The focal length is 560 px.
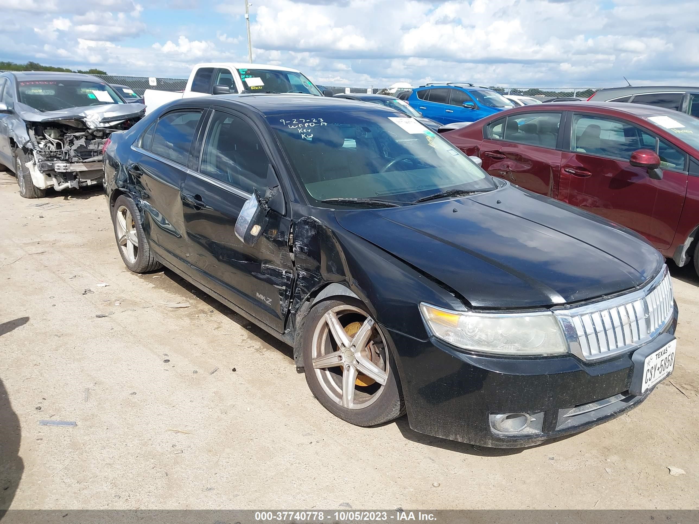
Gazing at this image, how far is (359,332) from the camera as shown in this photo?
112 inches

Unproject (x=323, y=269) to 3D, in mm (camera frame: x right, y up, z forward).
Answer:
(-136, -39, 2965)

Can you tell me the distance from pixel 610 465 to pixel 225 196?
8.77ft

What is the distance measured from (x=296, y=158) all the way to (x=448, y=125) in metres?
5.18

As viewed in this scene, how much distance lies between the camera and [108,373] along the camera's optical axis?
355 cm

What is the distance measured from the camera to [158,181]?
4.42 m

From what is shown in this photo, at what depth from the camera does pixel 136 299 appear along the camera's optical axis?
4.77 metres

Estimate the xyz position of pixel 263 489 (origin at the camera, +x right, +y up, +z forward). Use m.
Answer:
(-0.39, -1.04, 2.56)

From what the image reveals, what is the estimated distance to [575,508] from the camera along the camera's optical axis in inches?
97.4

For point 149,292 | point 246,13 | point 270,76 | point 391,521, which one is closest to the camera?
point 391,521

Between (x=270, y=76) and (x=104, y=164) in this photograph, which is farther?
(x=270, y=76)

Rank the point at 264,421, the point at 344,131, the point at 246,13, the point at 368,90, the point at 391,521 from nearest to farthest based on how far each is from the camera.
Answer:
1. the point at 391,521
2. the point at 264,421
3. the point at 344,131
4. the point at 246,13
5. the point at 368,90

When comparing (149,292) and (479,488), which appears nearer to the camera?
(479,488)

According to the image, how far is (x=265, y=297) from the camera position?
3.42m

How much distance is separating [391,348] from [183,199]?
86.3 inches

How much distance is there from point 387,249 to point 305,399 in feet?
3.70

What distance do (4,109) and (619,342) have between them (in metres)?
8.67

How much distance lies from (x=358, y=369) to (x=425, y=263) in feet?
2.25

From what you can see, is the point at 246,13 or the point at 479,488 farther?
the point at 246,13

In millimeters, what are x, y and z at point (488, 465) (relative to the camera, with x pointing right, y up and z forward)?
(686, -1004, 2770)

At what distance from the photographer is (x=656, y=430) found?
9.91 ft

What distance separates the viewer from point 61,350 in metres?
3.83

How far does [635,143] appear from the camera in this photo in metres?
5.52
